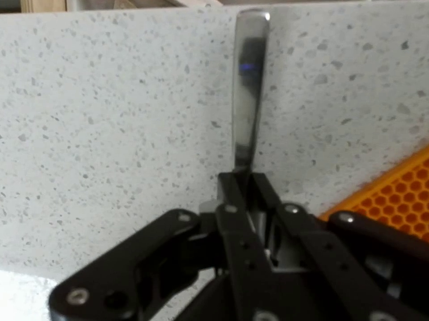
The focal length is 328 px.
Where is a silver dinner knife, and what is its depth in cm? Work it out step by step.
Pixel: (248, 85)
Edges: (233, 88), (261, 90)
Span in pixels = √((261 − 233)² + (90 − 88)²) = 28 px
Physical span ≈ 1.3 cm
Distance = focal length × physical span ÷ span in pixels = 328 × 1.3 ÷ 28 = 15.2 cm
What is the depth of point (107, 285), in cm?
8.8
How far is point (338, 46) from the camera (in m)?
0.147
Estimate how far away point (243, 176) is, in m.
0.166
